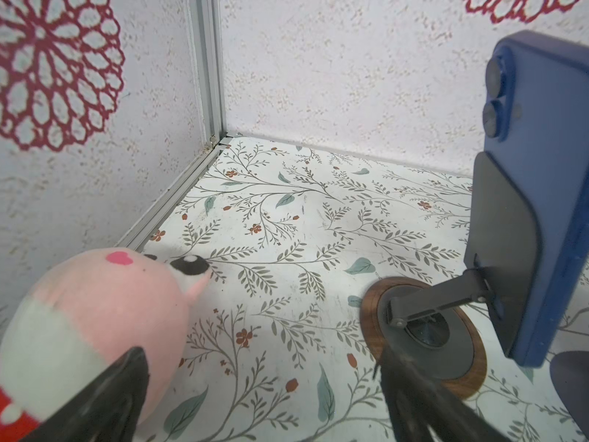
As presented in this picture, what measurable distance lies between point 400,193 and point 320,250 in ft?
0.51

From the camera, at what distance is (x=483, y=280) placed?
0.549ft

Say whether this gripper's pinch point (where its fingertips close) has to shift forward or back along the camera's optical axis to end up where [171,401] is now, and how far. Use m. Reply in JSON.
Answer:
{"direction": "back", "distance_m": 0.021}

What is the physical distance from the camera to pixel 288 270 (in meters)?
0.24

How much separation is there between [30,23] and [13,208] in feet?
0.45

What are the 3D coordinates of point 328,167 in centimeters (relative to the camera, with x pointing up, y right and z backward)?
(7.7, 4.8, -38.3)

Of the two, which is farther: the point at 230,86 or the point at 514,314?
the point at 230,86

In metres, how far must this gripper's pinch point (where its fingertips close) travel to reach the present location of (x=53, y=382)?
0.10

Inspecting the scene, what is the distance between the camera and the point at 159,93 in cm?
31.7

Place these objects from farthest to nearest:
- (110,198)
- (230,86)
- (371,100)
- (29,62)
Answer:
(230,86) → (371,100) → (110,198) → (29,62)

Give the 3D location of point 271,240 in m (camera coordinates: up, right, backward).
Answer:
(-0.020, -0.028, -0.270)

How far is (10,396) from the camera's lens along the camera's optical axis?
0.322 feet

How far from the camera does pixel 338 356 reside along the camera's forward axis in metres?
0.20

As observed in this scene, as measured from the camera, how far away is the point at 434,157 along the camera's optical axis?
43.7 centimetres

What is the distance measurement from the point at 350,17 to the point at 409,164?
23.0 centimetres

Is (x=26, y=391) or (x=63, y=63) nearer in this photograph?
(x=26, y=391)

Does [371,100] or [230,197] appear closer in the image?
[230,197]

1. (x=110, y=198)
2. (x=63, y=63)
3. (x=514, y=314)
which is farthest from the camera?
(x=110, y=198)

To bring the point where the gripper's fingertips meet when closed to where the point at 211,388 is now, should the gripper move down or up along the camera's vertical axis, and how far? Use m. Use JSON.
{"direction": "down", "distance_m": 0.061}

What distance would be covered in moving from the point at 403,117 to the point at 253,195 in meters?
0.27

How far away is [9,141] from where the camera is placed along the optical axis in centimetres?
16.8

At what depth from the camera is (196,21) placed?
1.138 feet

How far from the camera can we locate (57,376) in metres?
0.10

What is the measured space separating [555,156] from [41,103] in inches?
12.64

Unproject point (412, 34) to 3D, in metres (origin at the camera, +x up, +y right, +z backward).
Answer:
(0.230, 0.153, -0.344)

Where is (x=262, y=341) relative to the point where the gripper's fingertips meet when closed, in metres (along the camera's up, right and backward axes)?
(-0.040, -0.015, -0.103)

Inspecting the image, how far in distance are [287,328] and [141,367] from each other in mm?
145
